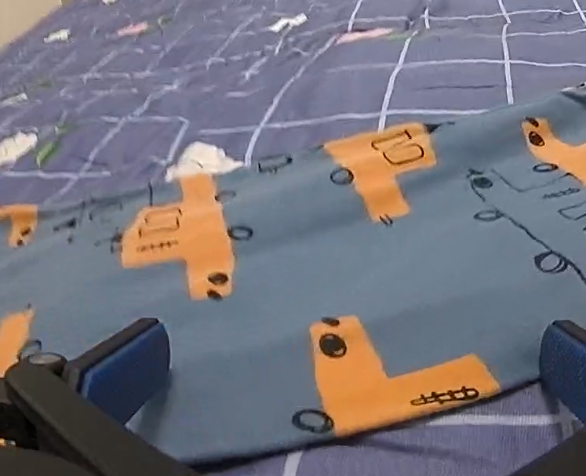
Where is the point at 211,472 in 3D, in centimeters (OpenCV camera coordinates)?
(-2.2, 6.0, 13.9)

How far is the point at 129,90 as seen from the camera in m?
0.471

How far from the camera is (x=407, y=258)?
0.201m

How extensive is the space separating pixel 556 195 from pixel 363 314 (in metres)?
0.092

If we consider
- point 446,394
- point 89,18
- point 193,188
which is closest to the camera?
point 446,394

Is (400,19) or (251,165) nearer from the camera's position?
(251,165)

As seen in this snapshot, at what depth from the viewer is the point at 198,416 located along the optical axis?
0.504ft

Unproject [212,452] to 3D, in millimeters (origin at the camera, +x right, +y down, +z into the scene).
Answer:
(-21, 55, 141)

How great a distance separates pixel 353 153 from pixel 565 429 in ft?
0.518

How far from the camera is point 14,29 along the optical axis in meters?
1.779

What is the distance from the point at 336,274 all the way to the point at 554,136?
0.420 feet

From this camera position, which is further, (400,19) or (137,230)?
(400,19)

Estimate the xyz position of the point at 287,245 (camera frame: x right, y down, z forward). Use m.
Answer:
(-0.002, 0.003, 0.222)

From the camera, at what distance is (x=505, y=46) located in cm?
36.2

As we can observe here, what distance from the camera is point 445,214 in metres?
0.215

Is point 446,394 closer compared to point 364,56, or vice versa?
point 446,394

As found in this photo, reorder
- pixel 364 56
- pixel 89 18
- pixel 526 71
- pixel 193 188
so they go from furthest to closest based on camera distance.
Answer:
pixel 89 18
pixel 364 56
pixel 526 71
pixel 193 188

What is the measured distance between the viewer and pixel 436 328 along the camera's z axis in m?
0.170

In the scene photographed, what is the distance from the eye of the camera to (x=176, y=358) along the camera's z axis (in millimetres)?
175

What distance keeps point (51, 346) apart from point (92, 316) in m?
0.019

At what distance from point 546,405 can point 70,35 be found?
0.787 metres

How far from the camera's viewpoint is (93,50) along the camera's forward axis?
62.2cm

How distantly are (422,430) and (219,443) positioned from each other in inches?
2.05
